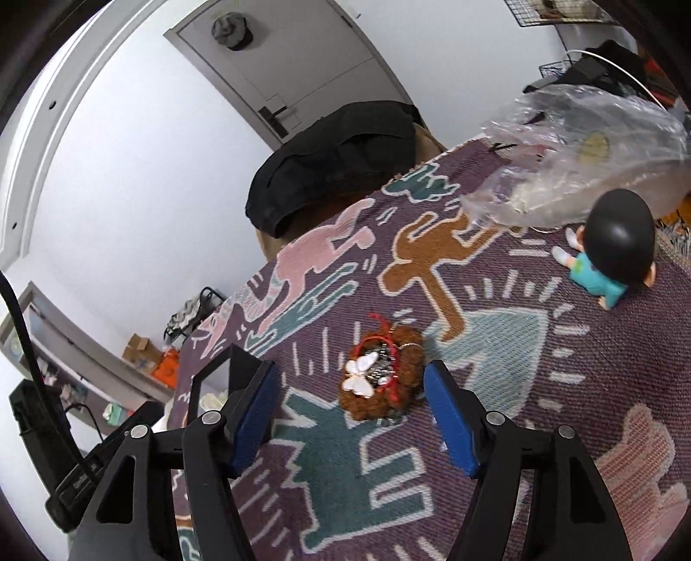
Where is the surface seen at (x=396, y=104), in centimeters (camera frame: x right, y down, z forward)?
(11.7, -48.4, 53.3)

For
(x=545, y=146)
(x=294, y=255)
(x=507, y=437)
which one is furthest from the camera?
(x=294, y=255)

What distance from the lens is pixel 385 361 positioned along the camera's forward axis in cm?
21.2

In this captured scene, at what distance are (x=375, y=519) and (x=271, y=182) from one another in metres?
0.674

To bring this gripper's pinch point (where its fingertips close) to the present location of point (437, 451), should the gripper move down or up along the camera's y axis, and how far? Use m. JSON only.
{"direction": "down", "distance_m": 0.074}

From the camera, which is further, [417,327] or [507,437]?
[417,327]

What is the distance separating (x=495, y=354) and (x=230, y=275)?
6.339 feet

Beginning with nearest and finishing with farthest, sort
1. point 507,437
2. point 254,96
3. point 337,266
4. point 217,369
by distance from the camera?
point 507,437
point 217,369
point 337,266
point 254,96

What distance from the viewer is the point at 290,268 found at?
455 millimetres

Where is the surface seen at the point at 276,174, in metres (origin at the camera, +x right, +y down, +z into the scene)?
(-0.180, -0.302, 0.587)

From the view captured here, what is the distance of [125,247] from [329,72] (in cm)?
184.5

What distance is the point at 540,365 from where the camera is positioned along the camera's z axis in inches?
5.96

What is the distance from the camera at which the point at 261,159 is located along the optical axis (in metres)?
1.392

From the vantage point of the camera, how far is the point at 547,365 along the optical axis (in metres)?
0.147

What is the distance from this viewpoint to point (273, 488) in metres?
0.210

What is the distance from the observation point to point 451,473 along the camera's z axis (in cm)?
14.5

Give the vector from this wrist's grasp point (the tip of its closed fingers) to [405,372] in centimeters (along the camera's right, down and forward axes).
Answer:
(4.0, 1.9, 6.0)

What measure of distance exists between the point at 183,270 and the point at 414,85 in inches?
77.36

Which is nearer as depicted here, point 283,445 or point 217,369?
point 283,445

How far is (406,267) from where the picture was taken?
300 mm

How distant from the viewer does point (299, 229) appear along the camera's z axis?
0.622 metres

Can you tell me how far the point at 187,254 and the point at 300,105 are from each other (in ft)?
4.132

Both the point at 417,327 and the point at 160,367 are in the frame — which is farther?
the point at 160,367

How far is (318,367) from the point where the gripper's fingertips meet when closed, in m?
0.164

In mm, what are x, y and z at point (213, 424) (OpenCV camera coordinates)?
(-43, 41, 70)

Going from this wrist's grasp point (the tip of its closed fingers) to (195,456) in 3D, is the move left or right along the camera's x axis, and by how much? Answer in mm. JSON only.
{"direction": "left", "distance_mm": 44}

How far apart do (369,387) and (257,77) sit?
1.663 meters
